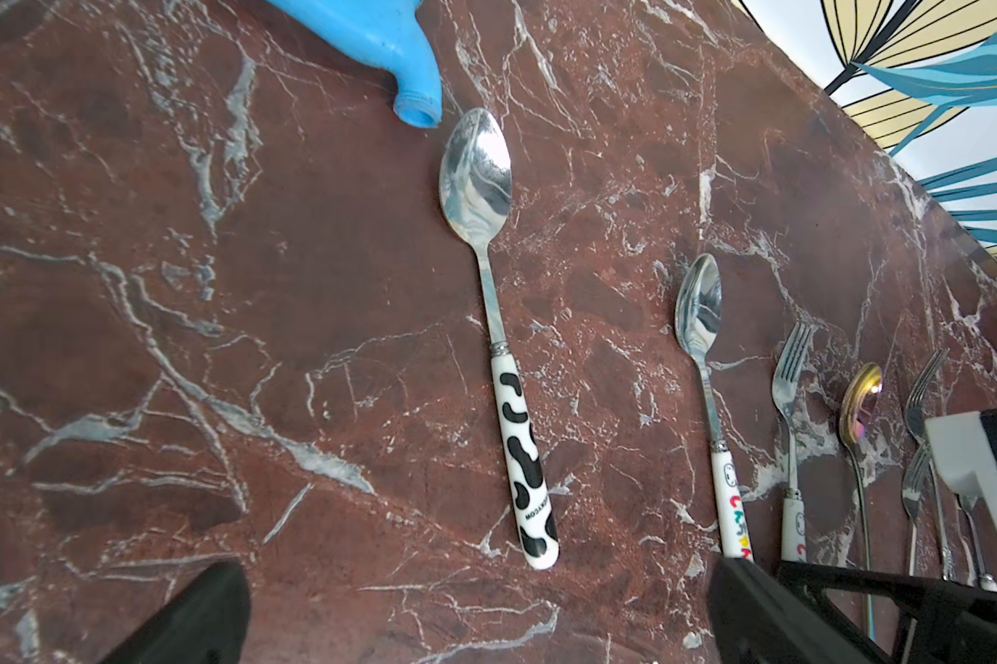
How much does the wrist need to advance for the fingertips to be even with the cow-patterned spoon at [502, 359] (cm)? Answer: About 11.5 cm.
how much left or right till im lined up with the cow-patterned spoon at [502, 359]
Use cm. Answer: 1.0 cm right.
